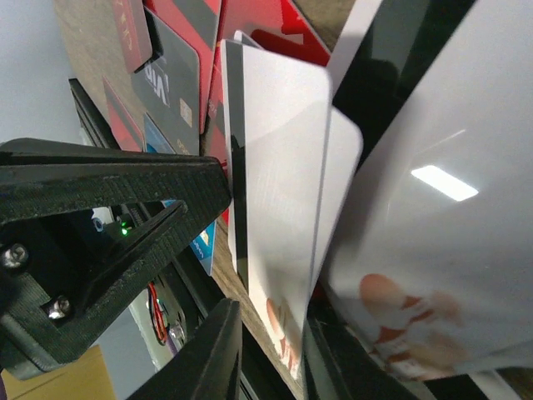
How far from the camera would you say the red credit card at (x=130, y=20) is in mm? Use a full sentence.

The estimated depth of the red credit card at (x=130, y=20) from the camera is 147 millimeters.

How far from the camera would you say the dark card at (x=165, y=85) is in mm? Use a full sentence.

The estimated depth of the dark card at (x=165, y=85) from the camera is 141 millimeters.

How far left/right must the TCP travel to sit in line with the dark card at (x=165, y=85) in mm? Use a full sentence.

To be in line with the dark card at (x=165, y=85), the fingertips should slide 46 millimeters to the left.

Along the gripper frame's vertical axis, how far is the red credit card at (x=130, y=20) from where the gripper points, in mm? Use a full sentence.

The up/down move of the end effector in its own frame that lines it up with the red credit card at (x=130, y=20) is 84 millimeters up.

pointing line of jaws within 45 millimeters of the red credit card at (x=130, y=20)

no

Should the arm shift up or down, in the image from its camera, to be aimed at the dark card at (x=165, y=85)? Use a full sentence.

Going by the hand-eye camera, the hand must shift toward the dark card at (x=165, y=85) up.

